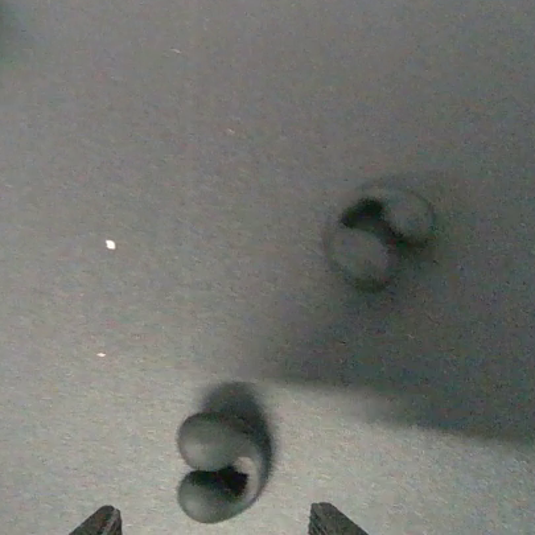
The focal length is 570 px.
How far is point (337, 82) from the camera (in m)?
0.148
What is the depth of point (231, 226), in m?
0.153
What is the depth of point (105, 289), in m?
0.163
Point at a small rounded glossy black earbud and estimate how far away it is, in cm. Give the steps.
Location: (223, 452)
Endpoints: (194, 467), (267, 466)
Apparent span = √((267 − 194)² + (467 − 466)²) = 73 px
Actual span ≈ 1.8 cm
Depth = focal length × actual span ÷ apparent span = 570 × 1.8 ÷ 73 = 14.1 cm
